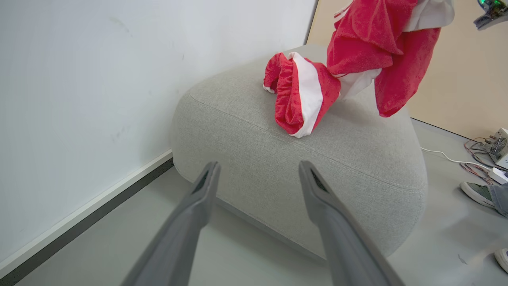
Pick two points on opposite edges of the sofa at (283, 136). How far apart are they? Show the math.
Actual size ≈ 51.4 cm
Opposite edges: (195, 85), (420, 217)
Apparent size = √((420 − 195)² + (217 − 85)²) = 261 px
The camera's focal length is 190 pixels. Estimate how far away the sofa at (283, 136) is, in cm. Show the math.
Distance = focal length × actual size ÷ apparent size = 190 × 51.4 ÷ 261 = 37.4 cm
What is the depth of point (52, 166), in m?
0.356
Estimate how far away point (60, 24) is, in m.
0.286
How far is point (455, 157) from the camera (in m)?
1.042
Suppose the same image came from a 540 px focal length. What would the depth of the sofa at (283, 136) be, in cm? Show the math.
Distance = focal length × actual size ÷ apparent size = 540 × 51.4 ÷ 261 = 106.3 cm
